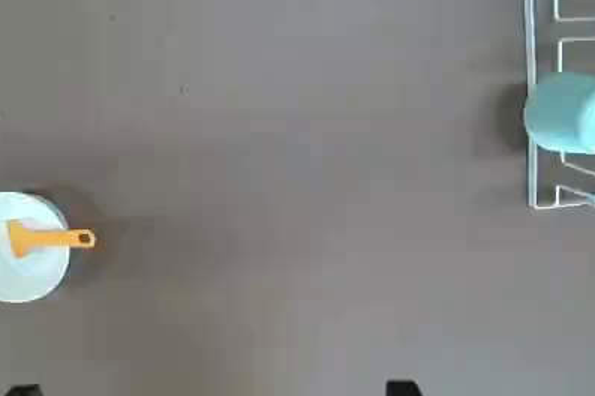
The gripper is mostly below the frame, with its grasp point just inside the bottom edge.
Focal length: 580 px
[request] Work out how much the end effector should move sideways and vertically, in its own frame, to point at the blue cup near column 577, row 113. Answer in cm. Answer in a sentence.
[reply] The gripper should go 28.1 cm to the right and 7.4 cm up.
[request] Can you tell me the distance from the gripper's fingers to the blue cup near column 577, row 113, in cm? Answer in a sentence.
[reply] From the fingertips, the distance to the blue cup near column 577, row 113 comes to 44.9 cm.
